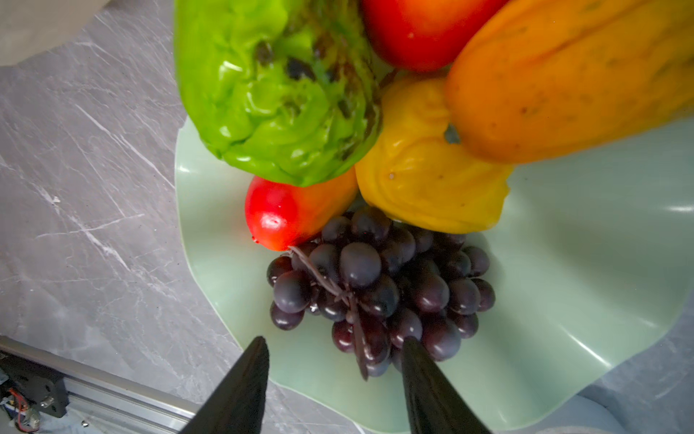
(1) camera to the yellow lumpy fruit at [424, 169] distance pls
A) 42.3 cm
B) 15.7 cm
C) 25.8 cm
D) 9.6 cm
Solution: D) 9.6 cm
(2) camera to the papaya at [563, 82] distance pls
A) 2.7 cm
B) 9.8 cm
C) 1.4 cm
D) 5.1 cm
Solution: D) 5.1 cm
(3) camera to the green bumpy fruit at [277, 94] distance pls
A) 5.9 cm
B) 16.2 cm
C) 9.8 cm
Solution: A) 5.9 cm
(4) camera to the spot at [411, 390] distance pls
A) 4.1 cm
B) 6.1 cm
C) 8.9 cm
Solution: C) 8.9 cm
